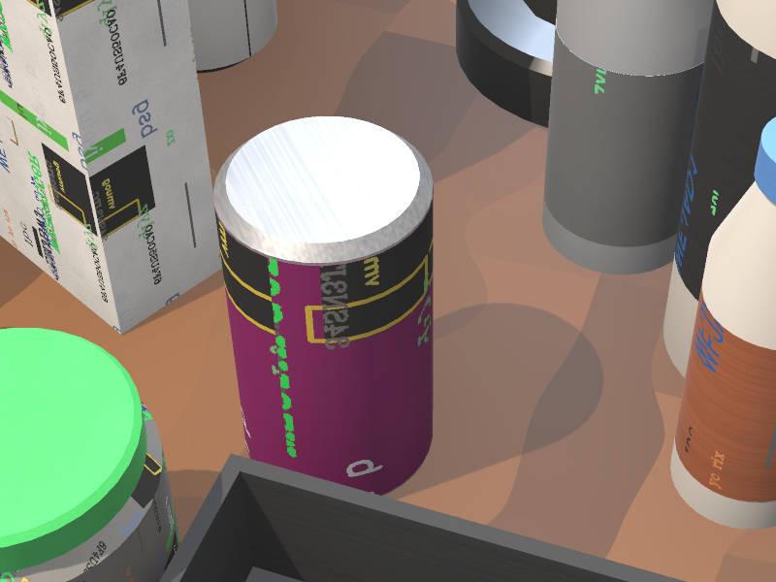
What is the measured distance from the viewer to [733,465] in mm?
491

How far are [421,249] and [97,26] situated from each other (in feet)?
0.432

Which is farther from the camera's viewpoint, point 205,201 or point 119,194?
point 205,201

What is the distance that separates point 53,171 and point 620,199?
0.207 m

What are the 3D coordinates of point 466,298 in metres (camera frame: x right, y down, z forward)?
(0.030, 0.003, 0.591)

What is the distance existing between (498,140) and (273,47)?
0.403 feet

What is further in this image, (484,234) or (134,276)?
(484,234)

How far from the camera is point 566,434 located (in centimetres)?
54.2

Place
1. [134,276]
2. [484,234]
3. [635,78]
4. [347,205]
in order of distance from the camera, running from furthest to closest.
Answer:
1. [484,234]
2. [134,276]
3. [635,78]
4. [347,205]

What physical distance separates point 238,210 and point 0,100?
14.4 centimetres

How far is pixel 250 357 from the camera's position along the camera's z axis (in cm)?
48.0

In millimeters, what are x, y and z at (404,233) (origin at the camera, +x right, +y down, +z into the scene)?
(5, -17, 444)

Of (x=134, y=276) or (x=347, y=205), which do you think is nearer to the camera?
(x=347, y=205)

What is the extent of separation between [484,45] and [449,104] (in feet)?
0.112

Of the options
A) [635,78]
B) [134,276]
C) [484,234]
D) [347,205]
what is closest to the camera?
[347,205]

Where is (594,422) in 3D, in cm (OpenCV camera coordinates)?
(7.4, 4.7, 54.6)

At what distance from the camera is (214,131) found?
0.666 m

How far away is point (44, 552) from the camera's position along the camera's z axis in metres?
0.405

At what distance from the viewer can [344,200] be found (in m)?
0.449

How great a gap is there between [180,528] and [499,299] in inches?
6.11

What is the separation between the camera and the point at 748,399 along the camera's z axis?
1.535 ft

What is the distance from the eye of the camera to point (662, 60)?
0.526 m

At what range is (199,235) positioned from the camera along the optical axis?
58.4 centimetres
